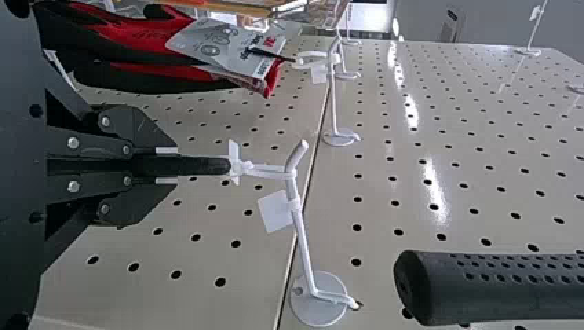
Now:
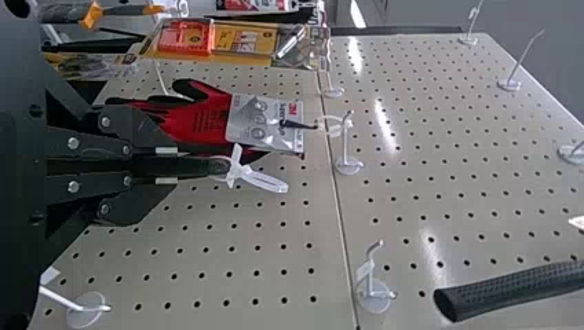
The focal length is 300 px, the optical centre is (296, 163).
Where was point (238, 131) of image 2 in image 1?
[186, 43]
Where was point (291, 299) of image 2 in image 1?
[188, 274]
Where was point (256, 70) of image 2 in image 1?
hidden
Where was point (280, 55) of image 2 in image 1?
[280, 9]
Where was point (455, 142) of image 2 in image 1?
[498, 132]
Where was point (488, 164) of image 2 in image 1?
[549, 160]
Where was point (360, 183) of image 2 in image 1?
[349, 157]
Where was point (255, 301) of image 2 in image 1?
[137, 268]
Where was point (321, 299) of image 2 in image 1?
[233, 284]
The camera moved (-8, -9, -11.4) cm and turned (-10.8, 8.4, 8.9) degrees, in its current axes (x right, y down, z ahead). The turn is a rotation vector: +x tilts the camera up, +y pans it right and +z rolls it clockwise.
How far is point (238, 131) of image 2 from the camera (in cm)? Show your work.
Match in image 1: (186, 43)
Lens distortion: small
Corrected for the turn = (186, 43) rotated by (10.8, -8.4, -8.9) degrees = (92, -15)
Shift in x = 92 − 238 = -146 px
Pixels from centre = 92 − 296 = -204 px
Depth = (focal length × move right − pixels from centre × move ahead) ÷ shift = (300 × (-8) − (-204) × (-11.4)) ÷ (-146) = (-2400 − 2325.6) ÷ (-146) = -4725.6 ÷ (-146) = 32.4 cm
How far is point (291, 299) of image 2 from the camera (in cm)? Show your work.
Match in image 1: (188, 274)
Lens distortion: small
Corrected for the turn = (188, 274) rotated by (10.8, -8.4, -8.9) degrees = (158, 237)
Shift in x = 158 − 291 = -133 px
Pixels from centre = 158 − 296 = -138 px
Depth = (focal length × move right − pixels from centre × move ahead) ÷ shift = (300 × (-8) − (-138) × (-11.4)) ÷ (-133) = (-2400 − 1573.2) ÷ (-133) = -3973.2 ÷ (-133) = 29.9 cm
